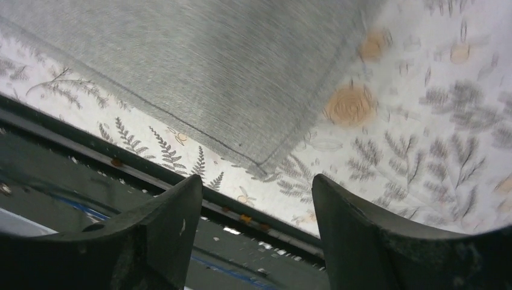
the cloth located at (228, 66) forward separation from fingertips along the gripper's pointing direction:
7.0 cm
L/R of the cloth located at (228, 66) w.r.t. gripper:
left
